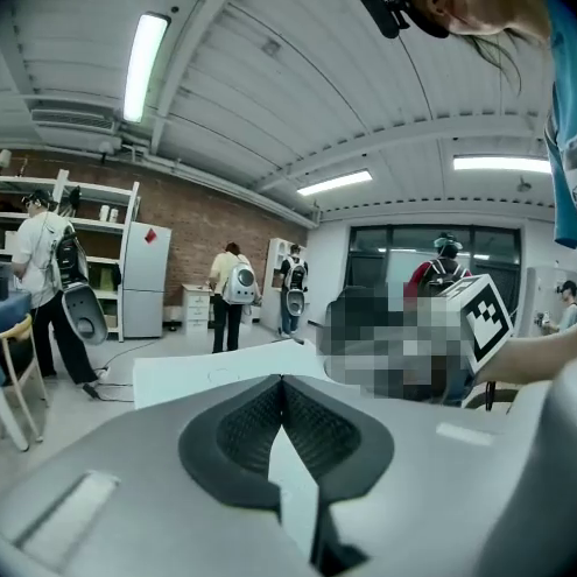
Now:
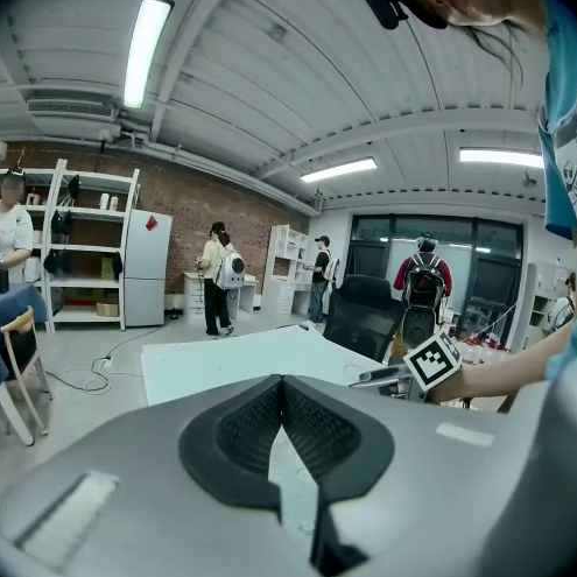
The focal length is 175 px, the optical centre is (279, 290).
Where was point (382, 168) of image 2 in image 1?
[378, 179]
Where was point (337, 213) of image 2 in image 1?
[335, 225]
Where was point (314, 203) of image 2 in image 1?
[312, 215]
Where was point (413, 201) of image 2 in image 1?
[409, 211]
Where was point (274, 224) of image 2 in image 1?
[272, 236]
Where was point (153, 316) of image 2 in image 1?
[151, 328]
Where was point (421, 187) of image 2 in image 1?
[417, 197]
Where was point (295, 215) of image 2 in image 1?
[293, 227]
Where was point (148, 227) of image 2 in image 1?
[147, 240]
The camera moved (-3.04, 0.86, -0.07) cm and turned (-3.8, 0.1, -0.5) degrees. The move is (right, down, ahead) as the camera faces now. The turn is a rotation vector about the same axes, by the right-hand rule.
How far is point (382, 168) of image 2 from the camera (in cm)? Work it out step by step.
Same point in image 1: (378, 179)
Lens distortion: too large to triangulate
Depth ≈ 220.9 cm
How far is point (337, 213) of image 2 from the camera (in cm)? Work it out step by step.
Same point in image 1: (335, 225)
Lens distortion: too large to triangulate
Depth ≈ 389.9 cm
